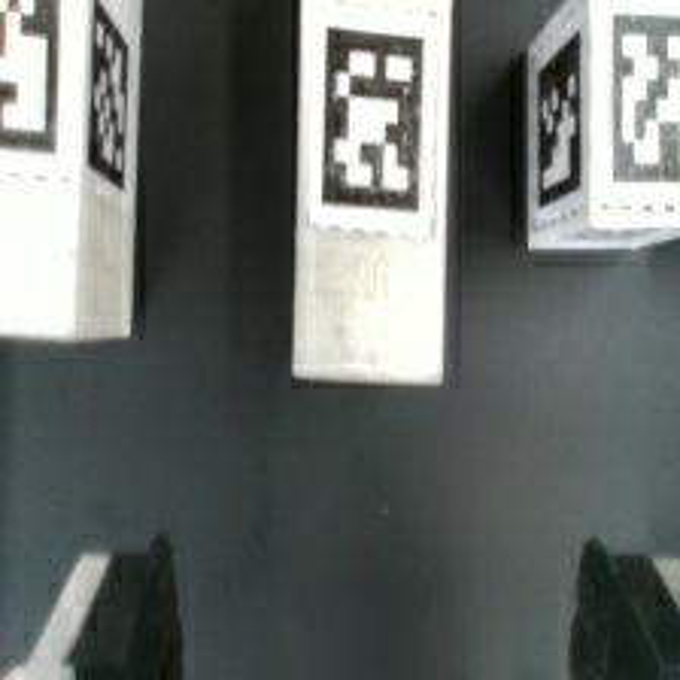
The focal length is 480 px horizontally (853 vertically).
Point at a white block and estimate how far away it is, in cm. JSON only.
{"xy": [374, 74], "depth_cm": 9.4}
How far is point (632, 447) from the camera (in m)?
0.132
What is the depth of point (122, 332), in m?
0.115
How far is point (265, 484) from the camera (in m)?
0.125
